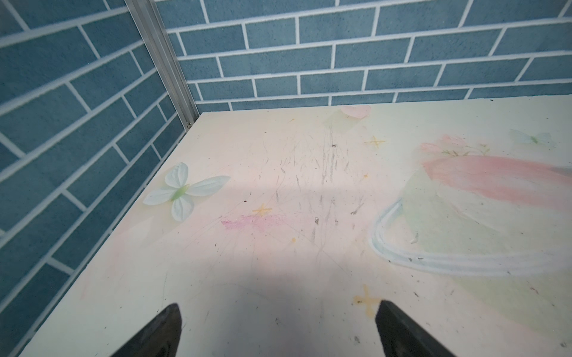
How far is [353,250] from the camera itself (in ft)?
0.640

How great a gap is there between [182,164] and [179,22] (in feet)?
0.783

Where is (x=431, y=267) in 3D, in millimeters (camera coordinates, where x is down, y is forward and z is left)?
(60, 177, -136)

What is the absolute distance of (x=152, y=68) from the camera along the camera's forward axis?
1.275 ft

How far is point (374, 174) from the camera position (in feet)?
0.846

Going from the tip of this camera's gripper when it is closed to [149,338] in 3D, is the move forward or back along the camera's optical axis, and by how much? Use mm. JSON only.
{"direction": "back", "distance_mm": 28}

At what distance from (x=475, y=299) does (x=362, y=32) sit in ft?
1.203

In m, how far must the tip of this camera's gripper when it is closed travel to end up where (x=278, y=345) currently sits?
0.083

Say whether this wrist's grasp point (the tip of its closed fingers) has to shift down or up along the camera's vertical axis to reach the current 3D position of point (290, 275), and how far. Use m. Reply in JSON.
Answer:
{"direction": "down", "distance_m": 0.019}

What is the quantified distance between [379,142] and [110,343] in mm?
372

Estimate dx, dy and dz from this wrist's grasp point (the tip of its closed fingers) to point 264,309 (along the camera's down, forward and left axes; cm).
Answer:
(4.1, 7.7, 1.1)

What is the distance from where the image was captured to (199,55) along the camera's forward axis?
1.258 ft

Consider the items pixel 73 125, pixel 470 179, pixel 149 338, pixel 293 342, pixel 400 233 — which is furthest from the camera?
pixel 73 125

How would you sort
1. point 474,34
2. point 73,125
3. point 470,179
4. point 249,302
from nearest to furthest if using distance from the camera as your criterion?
point 249,302 < point 470,179 < point 73,125 < point 474,34

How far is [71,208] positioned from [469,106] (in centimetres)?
61.4

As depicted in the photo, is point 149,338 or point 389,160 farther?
point 389,160

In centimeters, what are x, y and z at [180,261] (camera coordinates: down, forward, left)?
(6.5, 21.1, 10.3)

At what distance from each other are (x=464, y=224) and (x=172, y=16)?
50.6 cm

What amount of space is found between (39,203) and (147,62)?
0.930ft

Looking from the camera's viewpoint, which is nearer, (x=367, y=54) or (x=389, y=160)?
(x=389, y=160)

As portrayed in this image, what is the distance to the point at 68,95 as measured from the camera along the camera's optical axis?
0.265 m

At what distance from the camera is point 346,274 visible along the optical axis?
0.596 ft

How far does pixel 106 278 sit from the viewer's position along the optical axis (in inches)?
8.25

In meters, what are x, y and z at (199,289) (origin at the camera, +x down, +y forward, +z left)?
(0.083, 0.190, 0.074)

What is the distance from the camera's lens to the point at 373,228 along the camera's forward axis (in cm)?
20.8

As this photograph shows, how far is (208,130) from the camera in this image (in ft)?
1.250

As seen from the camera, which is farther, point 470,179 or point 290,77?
point 290,77
